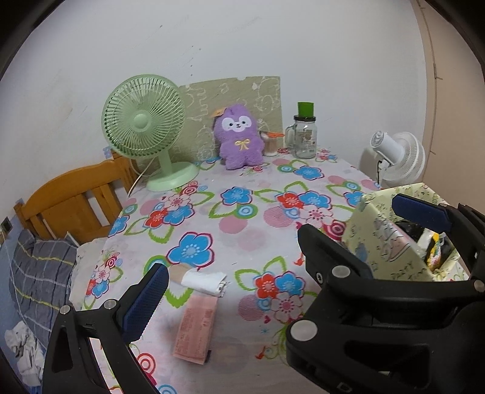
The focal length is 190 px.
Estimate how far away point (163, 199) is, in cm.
45.6
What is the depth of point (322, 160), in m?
0.569
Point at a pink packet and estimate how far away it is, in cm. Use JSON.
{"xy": [195, 327], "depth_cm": 18.7}
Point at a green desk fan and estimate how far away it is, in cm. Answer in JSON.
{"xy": [145, 127], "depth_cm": 35.0}
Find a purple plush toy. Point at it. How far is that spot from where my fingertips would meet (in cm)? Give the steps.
Where the fingertips would meet: pixel (244, 260), depth ~ 13.1 cm
Purple plush toy: pixel (239, 136), depth ~ 52.1 cm
Ahead = object depth - fingertip depth = 52.1 - 13.1 = 39.0 cm
Right of the fingertips ~ -1.3 cm
Down from the fingertips ~ -25.6 cm
Total distance = sqrt(ahead**2 + right**2 + down**2) = sqrt(39.0**2 + (-1.3)**2 + (-25.6)**2) = 46.7 cm
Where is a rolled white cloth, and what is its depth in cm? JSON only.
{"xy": [205, 279], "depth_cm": 23.3}
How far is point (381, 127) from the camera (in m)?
0.702
